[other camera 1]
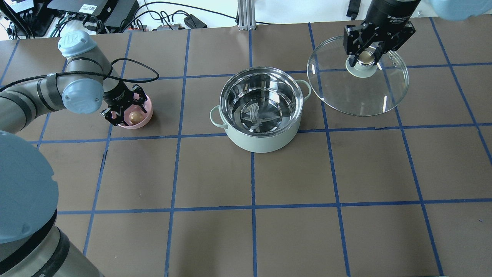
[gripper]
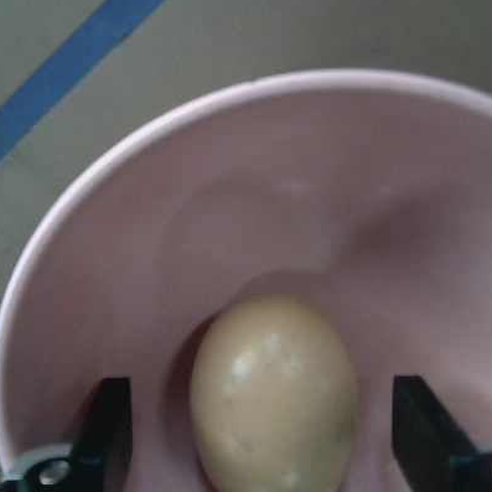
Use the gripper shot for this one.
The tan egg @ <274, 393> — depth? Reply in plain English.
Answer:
That's 131 mm.
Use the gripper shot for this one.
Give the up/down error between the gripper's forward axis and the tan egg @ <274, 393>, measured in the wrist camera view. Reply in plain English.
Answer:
A correction of 15 mm up.
